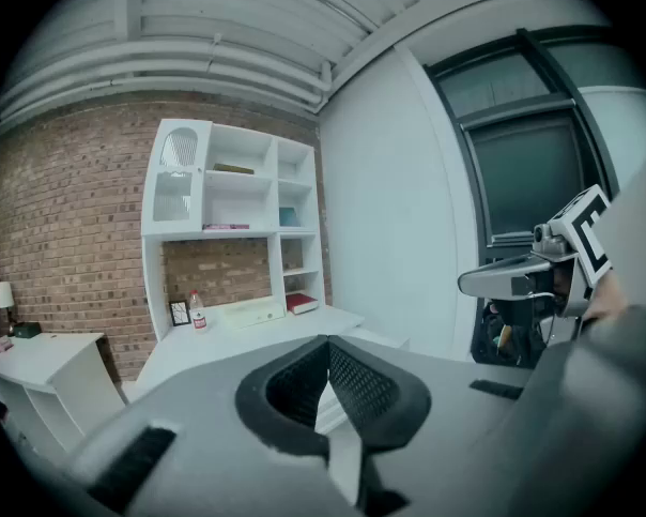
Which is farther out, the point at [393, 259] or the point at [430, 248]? the point at [393, 259]
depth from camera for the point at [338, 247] around 142.3 centimetres
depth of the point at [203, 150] around 64.7 centimetres
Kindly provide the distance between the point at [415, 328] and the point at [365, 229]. around 75.9 centimetres
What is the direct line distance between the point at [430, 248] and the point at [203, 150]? around 134.5 centimetres
